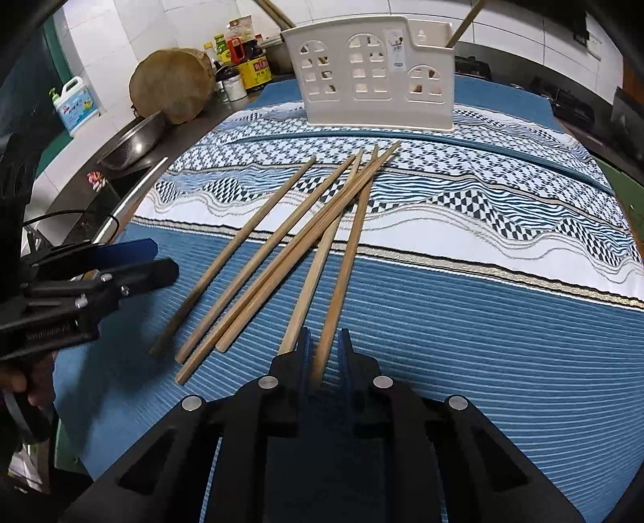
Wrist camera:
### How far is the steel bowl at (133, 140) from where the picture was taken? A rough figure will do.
~19 inches.

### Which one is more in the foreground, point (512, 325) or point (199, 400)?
Point (199, 400).

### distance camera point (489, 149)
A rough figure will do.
~8 inches.

